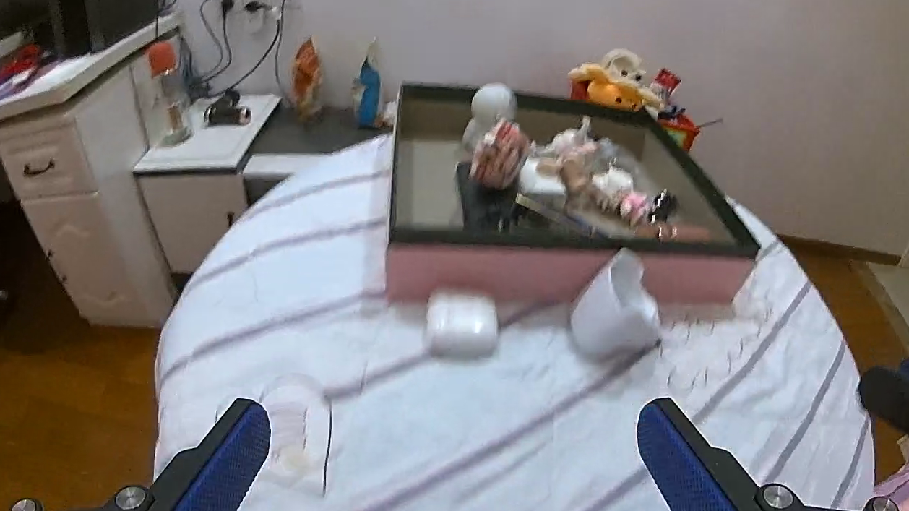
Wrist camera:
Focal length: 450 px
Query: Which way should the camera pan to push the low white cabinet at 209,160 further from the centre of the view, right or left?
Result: Right.
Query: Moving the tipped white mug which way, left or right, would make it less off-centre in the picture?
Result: Left.
